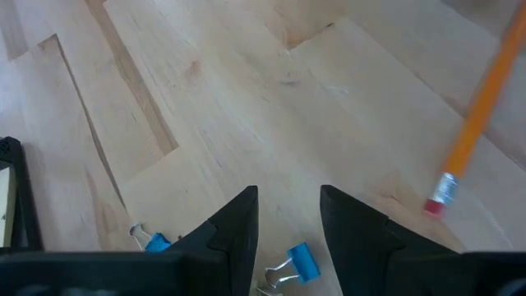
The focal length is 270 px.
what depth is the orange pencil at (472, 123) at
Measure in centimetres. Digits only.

13.2

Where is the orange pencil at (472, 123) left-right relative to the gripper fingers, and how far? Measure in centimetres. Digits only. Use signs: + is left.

-9.3

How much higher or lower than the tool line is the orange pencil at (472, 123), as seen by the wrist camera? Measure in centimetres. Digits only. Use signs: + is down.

-2.3

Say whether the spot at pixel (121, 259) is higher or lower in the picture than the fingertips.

lower

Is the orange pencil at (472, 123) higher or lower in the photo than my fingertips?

higher

